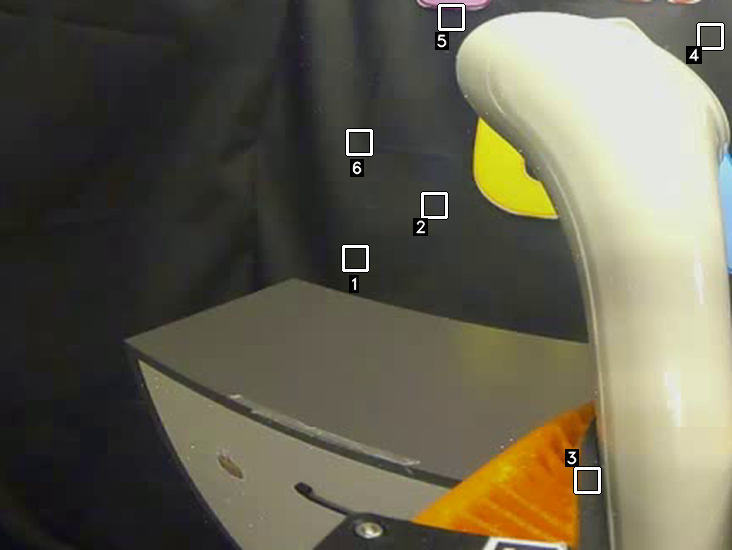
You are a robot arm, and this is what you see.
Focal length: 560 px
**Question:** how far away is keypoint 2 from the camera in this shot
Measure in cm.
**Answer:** From the look of it, keypoint 2 is 108.8 cm from the camera.

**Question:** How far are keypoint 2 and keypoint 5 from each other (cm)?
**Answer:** The direct distance between keypoint 2 and keypoint 5 works out to 43.4 cm.

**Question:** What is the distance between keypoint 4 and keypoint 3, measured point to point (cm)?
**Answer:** Measured in 3D, the distance from keypoint 4 to keypoint 3 is 111.3 cm.

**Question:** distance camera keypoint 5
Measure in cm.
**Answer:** Along the camera's viewing axis, keypoint 5 is 102.1 cm out.

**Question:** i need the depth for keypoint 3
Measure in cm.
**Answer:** Keypoint 3 is at a depth of 10.0 cm.

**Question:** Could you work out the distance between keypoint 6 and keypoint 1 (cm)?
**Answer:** Measured point to point, keypoint 6 and keypoint 1 are 25.8 cm apart.

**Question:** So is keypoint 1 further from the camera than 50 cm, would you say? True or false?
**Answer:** true

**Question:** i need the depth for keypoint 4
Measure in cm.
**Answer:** The estimated depth of keypoint 4 from the camera is 83.4 cm.

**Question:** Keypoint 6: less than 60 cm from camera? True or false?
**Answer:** false

